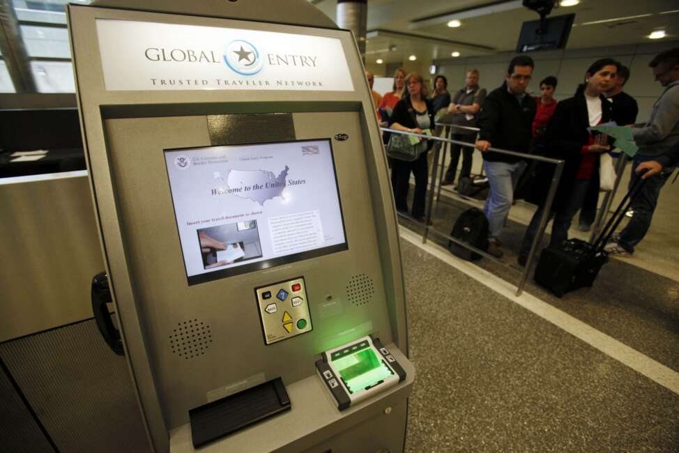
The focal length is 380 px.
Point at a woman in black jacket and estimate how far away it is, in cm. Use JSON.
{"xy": [573, 153], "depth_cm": 265.7}
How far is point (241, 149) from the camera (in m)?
1.140
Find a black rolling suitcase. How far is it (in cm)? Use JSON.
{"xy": [578, 256], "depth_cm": 266.8}
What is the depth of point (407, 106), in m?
3.578
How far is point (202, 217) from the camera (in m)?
1.100
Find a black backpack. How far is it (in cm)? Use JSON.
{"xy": [470, 234], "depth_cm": 312.8}
